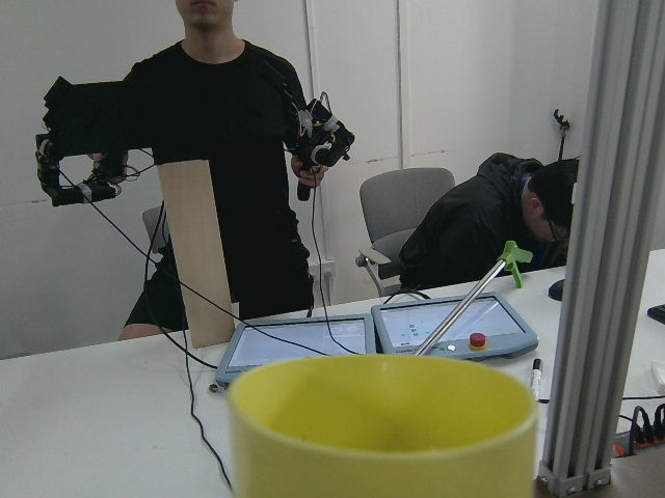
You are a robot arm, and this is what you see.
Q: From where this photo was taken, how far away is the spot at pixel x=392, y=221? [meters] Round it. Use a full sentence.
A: The distance between the camera and the spot at pixel x=392, y=221 comes out to 2.0 m.
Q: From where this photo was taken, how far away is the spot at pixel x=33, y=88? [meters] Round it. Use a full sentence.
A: The distance between the camera and the spot at pixel x=33, y=88 comes out to 2.0 m.
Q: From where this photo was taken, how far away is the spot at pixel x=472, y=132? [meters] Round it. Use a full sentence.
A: The distance between the camera and the spot at pixel x=472, y=132 comes out to 2.5 m.
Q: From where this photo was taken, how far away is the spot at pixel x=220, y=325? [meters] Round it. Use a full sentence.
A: The distance between the camera and the spot at pixel x=220, y=325 comes out to 1.0 m.
